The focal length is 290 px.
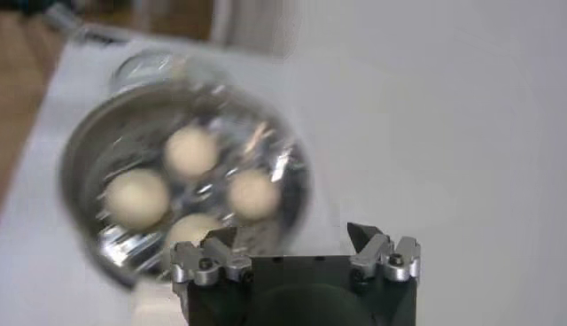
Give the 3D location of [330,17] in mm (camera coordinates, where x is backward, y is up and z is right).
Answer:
(-728, 378, 114)

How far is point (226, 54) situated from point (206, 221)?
0.69 m

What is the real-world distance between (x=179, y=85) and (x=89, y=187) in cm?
18.9

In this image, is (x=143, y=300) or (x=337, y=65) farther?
(x=337, y=65)

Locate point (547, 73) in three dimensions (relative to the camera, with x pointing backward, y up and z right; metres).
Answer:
(-0.312, 0.103, 0.283)

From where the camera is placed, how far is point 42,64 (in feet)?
5.18

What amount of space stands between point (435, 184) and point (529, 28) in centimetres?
22.2

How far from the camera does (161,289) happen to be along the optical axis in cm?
29.1

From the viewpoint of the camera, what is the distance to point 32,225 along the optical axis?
1.525 feet

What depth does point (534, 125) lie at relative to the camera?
1.066ft

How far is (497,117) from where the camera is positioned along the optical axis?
0.36m

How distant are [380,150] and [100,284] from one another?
52.5 cm

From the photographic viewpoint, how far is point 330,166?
0.72 metres

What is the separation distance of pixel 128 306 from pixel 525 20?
647 mm

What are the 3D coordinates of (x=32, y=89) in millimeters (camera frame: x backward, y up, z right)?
(-1471, 403, -1290)

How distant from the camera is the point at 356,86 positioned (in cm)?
62.5

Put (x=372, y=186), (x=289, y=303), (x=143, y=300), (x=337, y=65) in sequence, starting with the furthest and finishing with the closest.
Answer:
(x=337, y=65), (x=372, y=186), (x=143, y=300), (x=289, y=303)

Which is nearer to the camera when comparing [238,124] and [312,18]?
[238,124]

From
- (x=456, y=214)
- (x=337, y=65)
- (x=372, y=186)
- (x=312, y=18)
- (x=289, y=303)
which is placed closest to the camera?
(x=289, y=303)

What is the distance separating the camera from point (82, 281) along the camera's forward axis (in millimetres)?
441

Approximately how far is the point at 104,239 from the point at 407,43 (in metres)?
0.54

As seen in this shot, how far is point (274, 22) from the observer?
1.12 m

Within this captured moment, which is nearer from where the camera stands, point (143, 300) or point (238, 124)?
point (143, 300)
